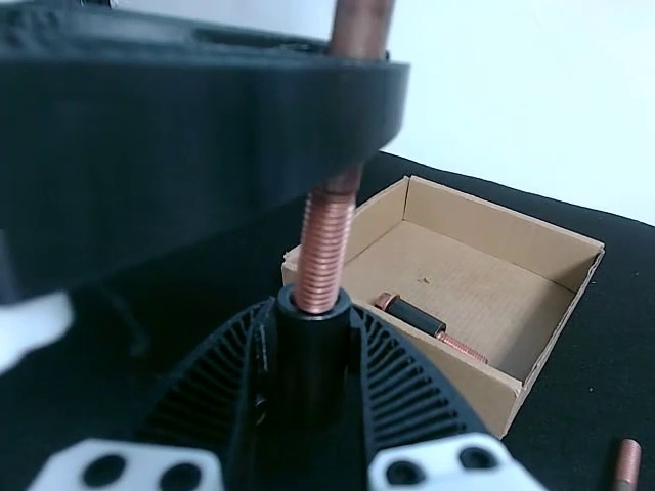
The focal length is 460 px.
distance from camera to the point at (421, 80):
17.9 in
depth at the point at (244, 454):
3.4 in
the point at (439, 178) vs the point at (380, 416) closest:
the point at (380, 416)
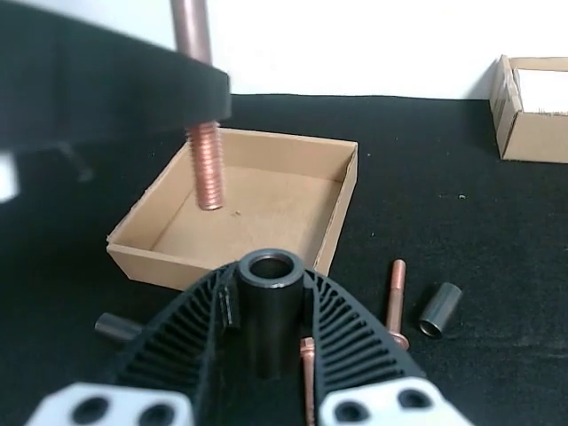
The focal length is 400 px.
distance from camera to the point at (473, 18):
15.6 in
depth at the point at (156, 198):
13.5 in
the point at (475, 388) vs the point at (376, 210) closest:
the point at (475, 388)
